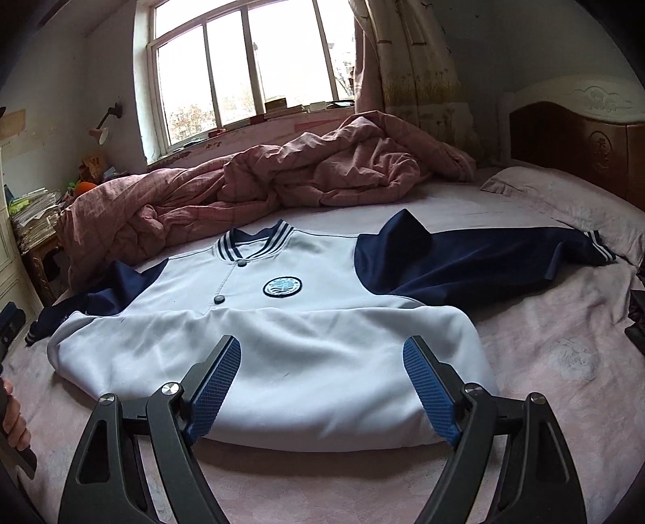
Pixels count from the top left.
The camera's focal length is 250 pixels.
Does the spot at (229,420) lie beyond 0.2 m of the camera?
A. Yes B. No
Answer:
B. No
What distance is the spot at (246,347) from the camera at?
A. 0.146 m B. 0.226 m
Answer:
B. 0.226 m
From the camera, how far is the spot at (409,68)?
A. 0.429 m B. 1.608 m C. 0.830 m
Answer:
C. 0.830 m
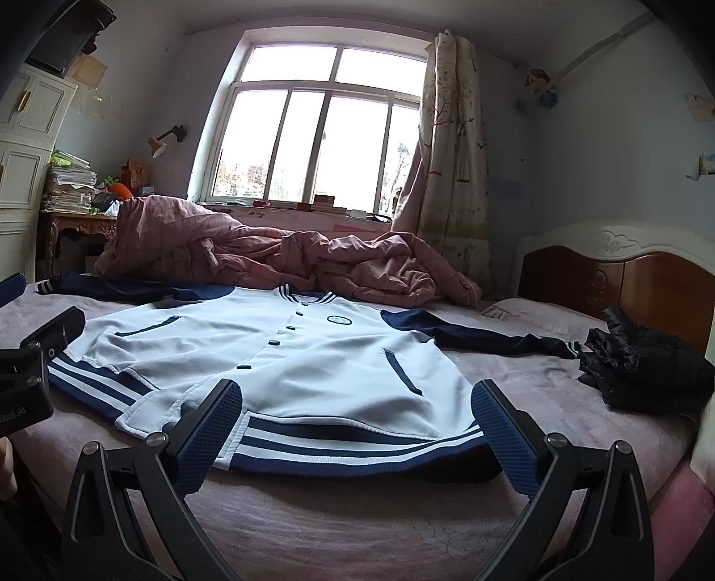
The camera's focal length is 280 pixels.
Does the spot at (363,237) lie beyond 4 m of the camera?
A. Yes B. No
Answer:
B. No
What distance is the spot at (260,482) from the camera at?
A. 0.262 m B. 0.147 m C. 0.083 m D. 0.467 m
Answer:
B. 0.147 m
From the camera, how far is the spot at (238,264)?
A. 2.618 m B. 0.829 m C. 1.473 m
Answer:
B. 0.829 m
